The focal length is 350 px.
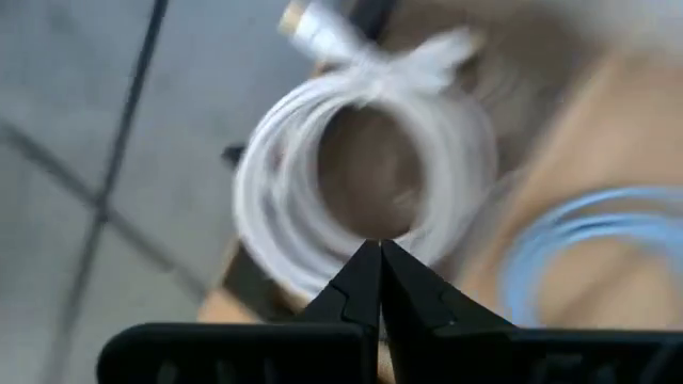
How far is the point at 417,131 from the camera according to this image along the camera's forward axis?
0.26 meters

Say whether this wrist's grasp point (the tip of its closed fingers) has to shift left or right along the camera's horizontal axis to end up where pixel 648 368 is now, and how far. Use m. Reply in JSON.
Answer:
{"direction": "right", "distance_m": 0.021}

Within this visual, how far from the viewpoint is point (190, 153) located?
1.43 meters

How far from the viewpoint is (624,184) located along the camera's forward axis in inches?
8.69

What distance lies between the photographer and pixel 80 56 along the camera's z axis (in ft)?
5.29

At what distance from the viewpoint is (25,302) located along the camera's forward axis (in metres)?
2.03

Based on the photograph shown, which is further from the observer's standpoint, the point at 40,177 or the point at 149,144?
the point at 40,177

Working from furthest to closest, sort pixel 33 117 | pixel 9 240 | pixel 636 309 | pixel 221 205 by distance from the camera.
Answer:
1. pixel 9 240
2. pixel 33 117
3. pixel 221 205
4. pixel 636 309

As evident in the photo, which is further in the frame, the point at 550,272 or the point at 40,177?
the point at 40,177

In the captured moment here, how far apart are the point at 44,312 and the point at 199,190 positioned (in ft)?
4.67

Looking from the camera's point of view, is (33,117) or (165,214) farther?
(33,117)

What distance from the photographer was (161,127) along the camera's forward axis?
4.832 ft

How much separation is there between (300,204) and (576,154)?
204mm

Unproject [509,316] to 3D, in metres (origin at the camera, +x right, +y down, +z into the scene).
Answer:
(0.122, 0.090, 0.255)

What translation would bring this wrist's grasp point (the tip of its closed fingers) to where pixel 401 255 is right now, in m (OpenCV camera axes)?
(0.005, -0.003, -0.017)

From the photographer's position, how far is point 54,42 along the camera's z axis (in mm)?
1663

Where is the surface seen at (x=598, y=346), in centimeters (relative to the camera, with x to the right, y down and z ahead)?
(2.5, 1.5, 3.4)

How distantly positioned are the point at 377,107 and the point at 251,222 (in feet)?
0.46

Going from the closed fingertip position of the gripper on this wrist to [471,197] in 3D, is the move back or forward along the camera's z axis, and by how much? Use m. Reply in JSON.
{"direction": "forward", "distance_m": 0.143}

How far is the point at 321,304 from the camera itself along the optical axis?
0.07 m

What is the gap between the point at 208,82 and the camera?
4.444 ft

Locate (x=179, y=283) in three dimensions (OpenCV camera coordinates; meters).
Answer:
(-0.740, 0.394, 1.542)

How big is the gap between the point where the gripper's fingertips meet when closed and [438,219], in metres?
0.15

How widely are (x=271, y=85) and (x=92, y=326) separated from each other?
5.391 feet

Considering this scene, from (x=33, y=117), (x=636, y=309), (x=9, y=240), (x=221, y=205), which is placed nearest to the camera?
(x=636, y=309)

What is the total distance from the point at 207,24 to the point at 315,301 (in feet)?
5.00

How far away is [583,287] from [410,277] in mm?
222
